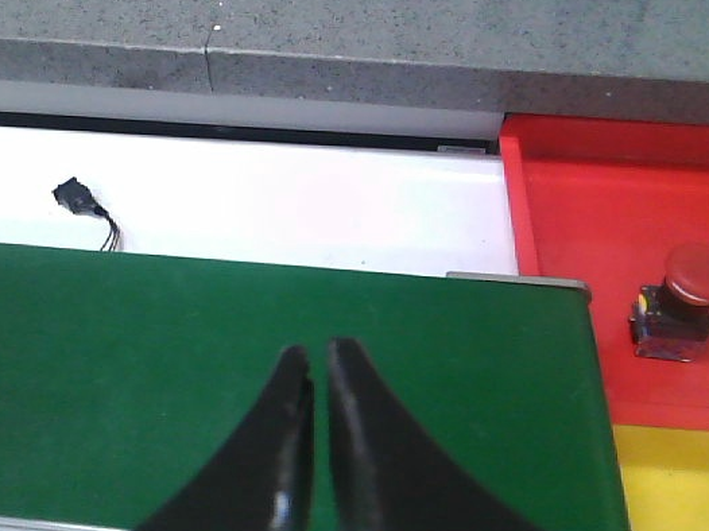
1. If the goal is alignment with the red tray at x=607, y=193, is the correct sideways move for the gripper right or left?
right
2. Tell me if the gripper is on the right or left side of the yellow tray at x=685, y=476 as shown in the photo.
left
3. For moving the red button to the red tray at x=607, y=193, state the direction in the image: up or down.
up
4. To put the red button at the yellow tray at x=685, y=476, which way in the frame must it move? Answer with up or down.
down
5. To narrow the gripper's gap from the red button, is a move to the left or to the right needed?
right
